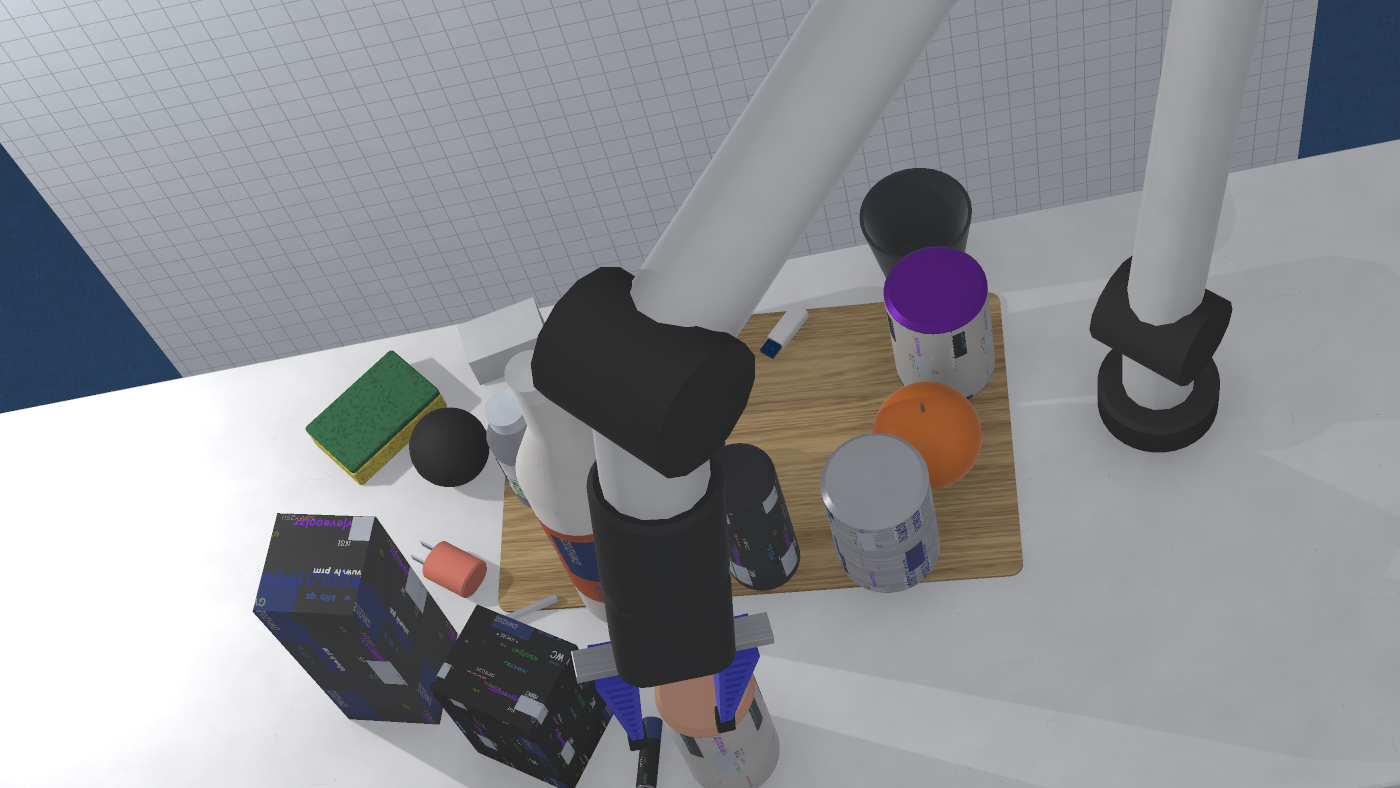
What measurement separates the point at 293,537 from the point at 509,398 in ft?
0.650

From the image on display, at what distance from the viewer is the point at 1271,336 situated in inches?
58.70

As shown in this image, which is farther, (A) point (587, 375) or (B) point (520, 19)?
(B) point (520, 19)

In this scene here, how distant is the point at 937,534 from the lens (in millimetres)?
1424

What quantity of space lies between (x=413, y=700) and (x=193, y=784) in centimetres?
18.7

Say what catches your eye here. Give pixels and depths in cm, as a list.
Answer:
- can [940,319]: 141.6 cm
- block [500,338]: 156.7 cm

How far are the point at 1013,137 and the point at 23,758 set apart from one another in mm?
1117

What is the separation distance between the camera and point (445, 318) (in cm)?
219.9

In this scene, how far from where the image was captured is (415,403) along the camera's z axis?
1.562 metres

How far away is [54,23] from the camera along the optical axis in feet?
5.733

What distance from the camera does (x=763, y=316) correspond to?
1.575 metres

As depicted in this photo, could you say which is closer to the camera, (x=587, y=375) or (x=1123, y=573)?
(x=587, y=375)

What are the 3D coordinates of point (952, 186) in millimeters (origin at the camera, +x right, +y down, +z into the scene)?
(190, -156, 1517)

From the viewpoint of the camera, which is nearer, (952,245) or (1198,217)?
(1198,217)

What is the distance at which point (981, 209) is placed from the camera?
7.017 feet

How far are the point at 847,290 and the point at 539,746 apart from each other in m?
0.458

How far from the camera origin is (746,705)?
128.9 centimetres

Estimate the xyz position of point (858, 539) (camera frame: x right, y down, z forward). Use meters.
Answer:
(0.108, 0.099, 1.367)
